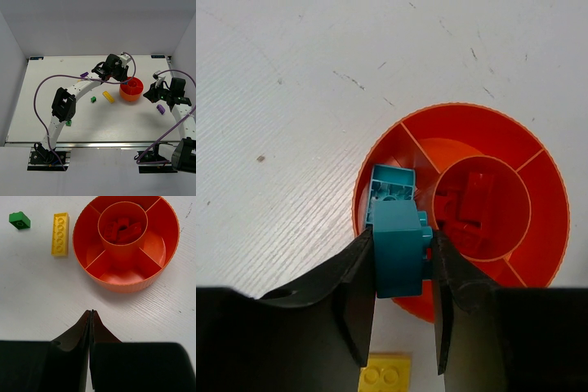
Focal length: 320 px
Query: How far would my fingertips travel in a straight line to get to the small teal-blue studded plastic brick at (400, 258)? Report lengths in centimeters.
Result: 2.0 cm
